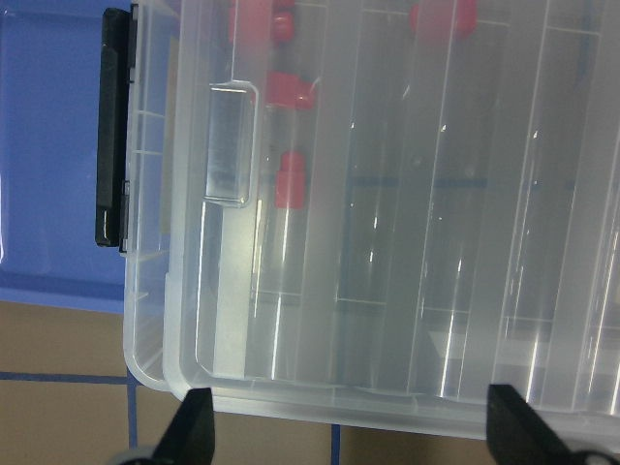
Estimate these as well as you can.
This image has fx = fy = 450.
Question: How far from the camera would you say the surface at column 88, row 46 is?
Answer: 46.5 centimeters

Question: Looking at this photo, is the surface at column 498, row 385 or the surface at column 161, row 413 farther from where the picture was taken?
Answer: the surface at column 161, row 413

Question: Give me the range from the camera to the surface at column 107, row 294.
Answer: 49.0 centimeters

